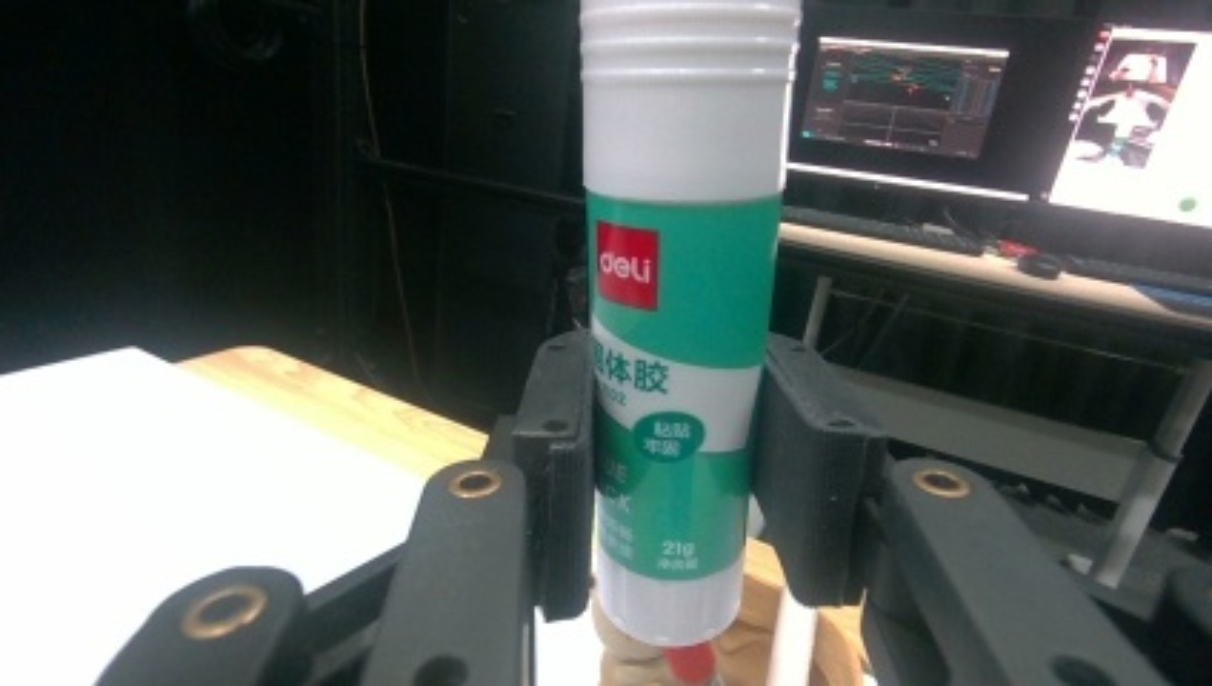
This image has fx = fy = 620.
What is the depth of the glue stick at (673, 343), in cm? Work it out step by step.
True size ≈ 2.4 cm
Opposite edges: (593, 343), (764, 343)
Size in the image = 764 - 593 = 171 px
Distance = focal length * true size / size in the image = 620 * 2.4 / 171 = 8.7 cm
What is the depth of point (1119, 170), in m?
1.20
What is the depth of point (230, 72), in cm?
108.5
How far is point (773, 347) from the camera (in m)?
0.10
